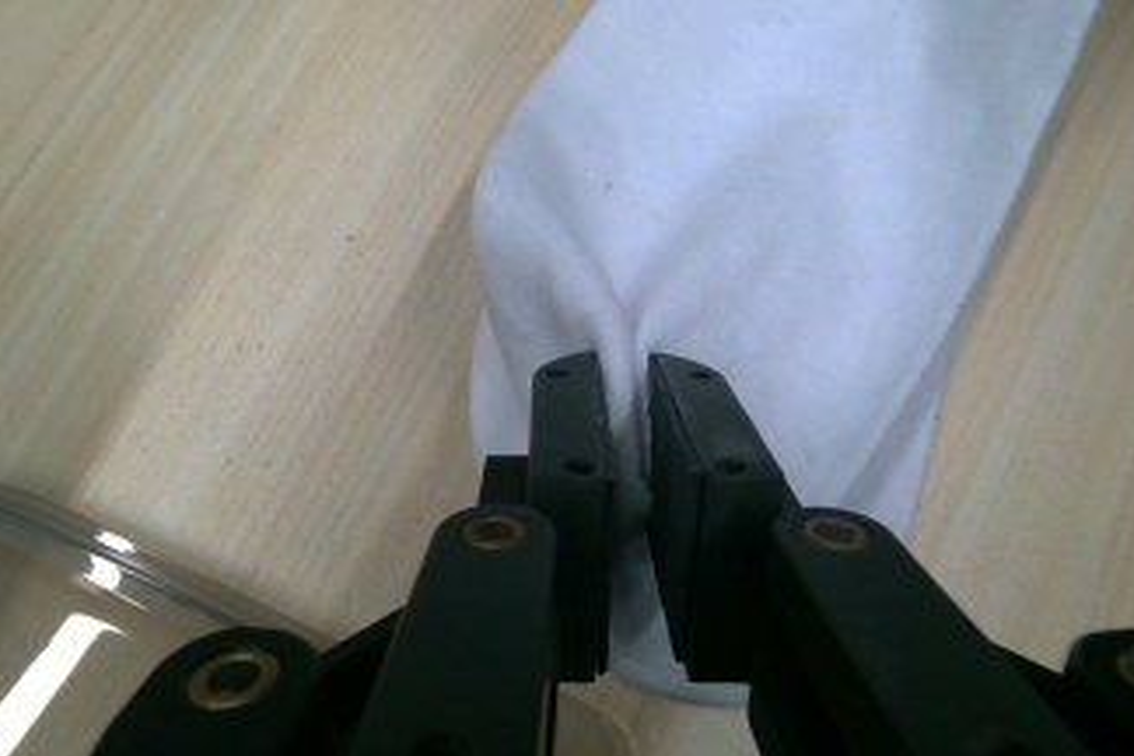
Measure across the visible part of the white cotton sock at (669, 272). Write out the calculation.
True size ≈ 8.5 cm
Opposite edges: (477, 204), (945, 371)
Size in pixels = sqrt((945 - 477)^2 + (371 - 204)^2) = 497 px
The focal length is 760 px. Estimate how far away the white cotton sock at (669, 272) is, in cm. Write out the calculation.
Depth = focal length * true size / size in pixels = 760 * 8.5 / 497 = 13.0 cm
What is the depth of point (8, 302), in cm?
13.4
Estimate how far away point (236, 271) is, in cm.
13.7
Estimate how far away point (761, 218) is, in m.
0.126
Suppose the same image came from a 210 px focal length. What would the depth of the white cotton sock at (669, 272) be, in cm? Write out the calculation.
Depth = focal length * true size / size in pixels = 210 * 8.5 / 497 = 3.6 cm
